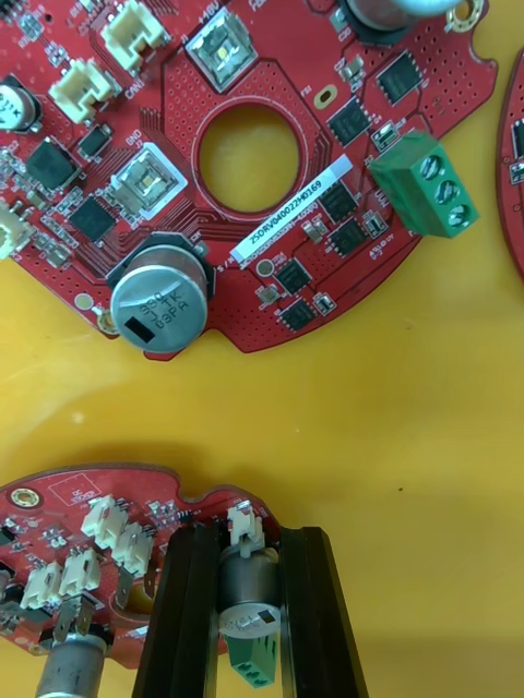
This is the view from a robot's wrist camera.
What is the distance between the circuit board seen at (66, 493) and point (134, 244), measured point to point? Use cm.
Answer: 5.9
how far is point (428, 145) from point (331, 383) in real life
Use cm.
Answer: 5.5
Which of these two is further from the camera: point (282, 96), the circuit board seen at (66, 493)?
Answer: circuit board seen at (66, 493)
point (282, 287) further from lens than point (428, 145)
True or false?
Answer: true
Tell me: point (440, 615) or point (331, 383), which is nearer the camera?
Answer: point (331, 383)
